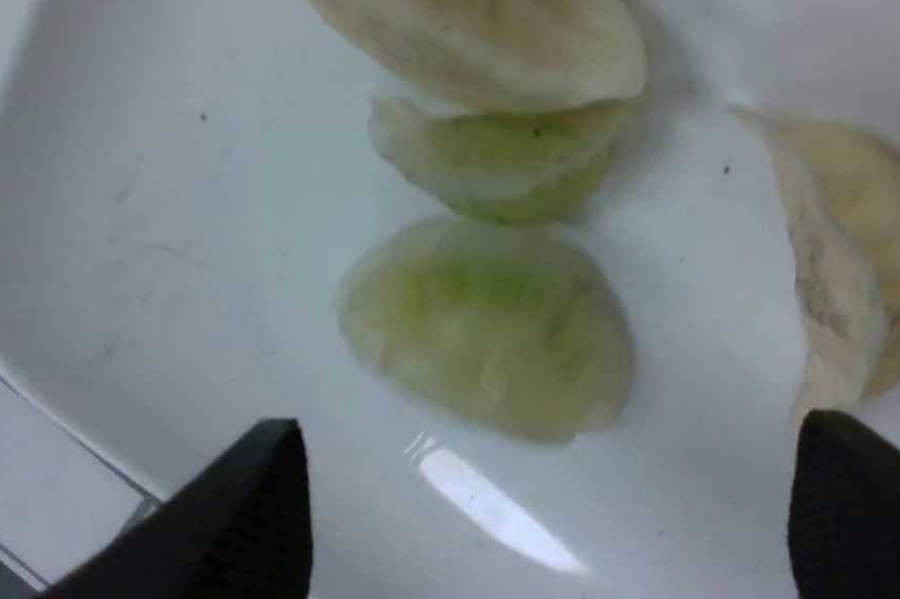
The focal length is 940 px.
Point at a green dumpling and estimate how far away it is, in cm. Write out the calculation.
Location: (484, 322)
Edges: (349, 272), (634, 368)
Size in pixels = √((634 - 349)² + (368 - 272)²) = 301 px
Physical size ≈ 6.0 cm
Depth = focal length × physical size / size in pixels = 940 × 6.0 / 301 = 18.7 cm
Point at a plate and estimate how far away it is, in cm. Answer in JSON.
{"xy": [129, 193], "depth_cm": 19.6}
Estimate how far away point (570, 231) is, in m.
0.180
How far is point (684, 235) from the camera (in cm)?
17.5
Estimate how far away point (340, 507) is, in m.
0.210
